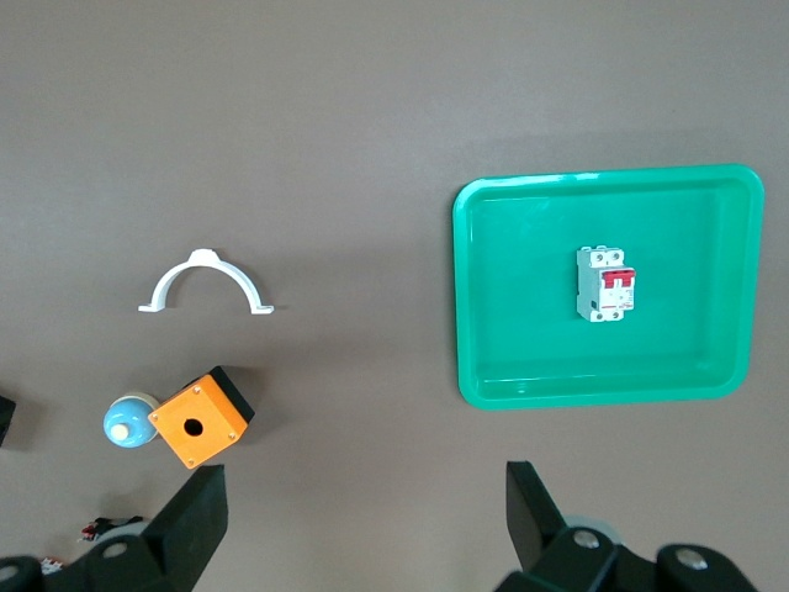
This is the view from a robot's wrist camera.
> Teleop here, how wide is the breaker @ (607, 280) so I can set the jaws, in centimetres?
6.0 cm
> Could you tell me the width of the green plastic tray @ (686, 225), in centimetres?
33.1 cm
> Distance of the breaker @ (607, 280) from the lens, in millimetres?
481 mm
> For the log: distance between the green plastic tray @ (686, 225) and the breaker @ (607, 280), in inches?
5.7 in
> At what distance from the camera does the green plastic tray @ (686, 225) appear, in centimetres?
53.8 cm
